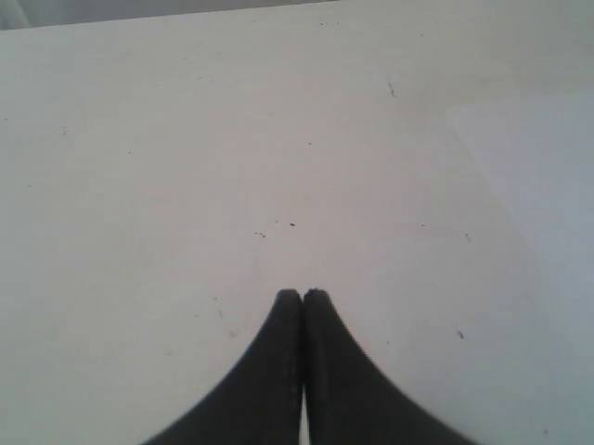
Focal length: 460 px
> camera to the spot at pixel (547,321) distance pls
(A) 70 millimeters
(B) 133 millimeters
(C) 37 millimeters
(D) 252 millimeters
D
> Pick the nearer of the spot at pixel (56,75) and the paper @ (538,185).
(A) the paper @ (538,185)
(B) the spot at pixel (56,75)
A
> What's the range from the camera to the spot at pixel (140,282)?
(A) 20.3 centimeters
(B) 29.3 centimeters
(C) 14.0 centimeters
B
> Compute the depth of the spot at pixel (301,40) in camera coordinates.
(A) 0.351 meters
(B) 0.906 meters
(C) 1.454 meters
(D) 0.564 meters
D
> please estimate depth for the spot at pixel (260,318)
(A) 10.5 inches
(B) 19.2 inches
A
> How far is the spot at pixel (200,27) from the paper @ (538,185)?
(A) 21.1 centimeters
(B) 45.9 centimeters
B
